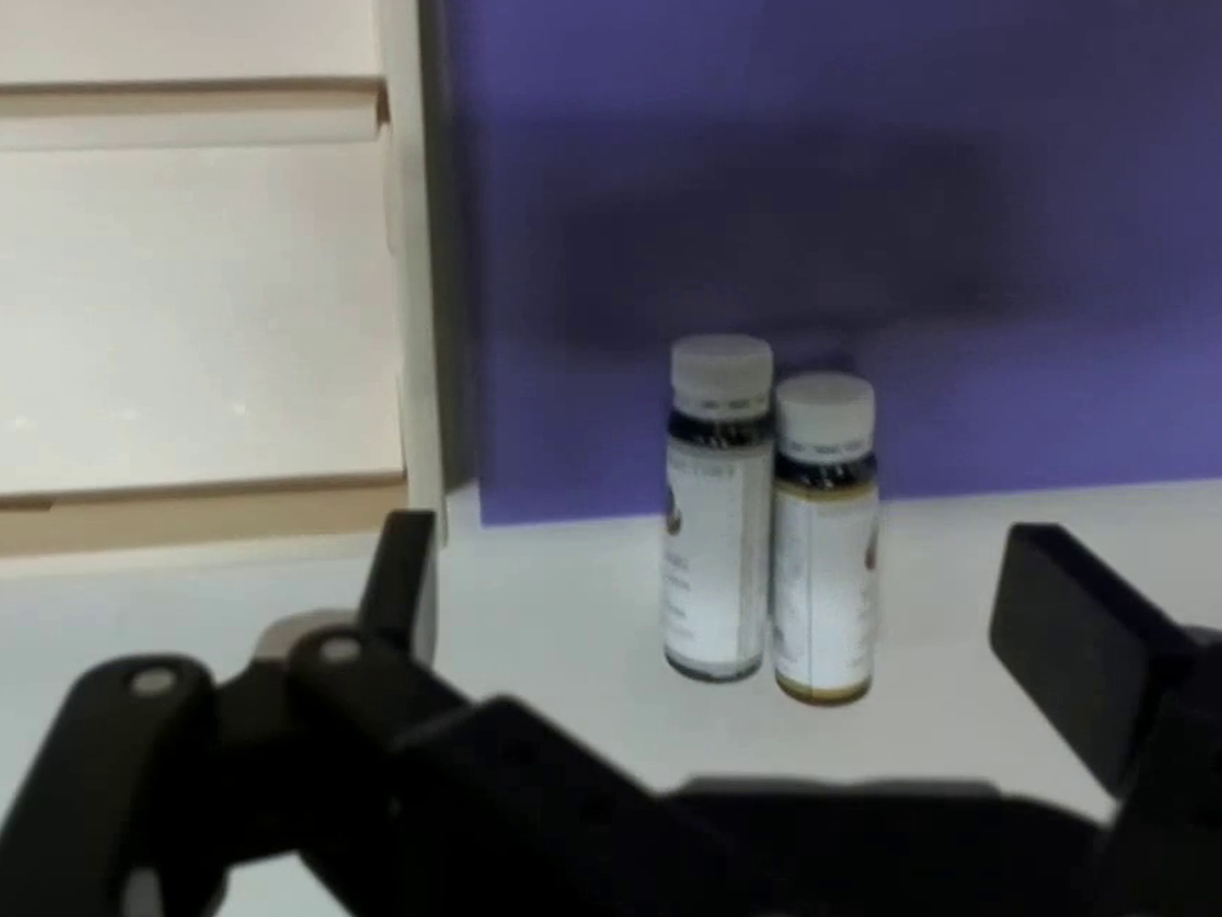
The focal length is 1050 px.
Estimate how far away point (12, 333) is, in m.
0.228
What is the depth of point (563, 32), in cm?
22.0
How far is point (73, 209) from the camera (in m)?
0.220
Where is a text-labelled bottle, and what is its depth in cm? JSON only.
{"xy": [721, 426], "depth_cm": 23.5}
